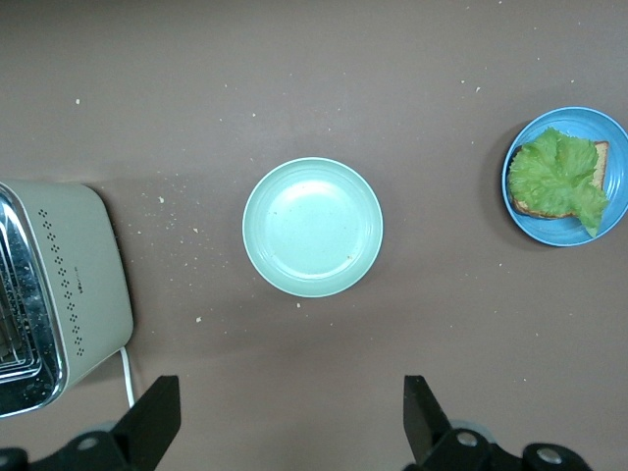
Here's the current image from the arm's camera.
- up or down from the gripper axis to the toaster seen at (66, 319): down
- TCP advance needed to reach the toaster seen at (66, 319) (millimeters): 237
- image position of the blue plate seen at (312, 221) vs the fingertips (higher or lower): higher
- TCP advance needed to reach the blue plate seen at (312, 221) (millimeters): 397
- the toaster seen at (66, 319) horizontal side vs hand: left
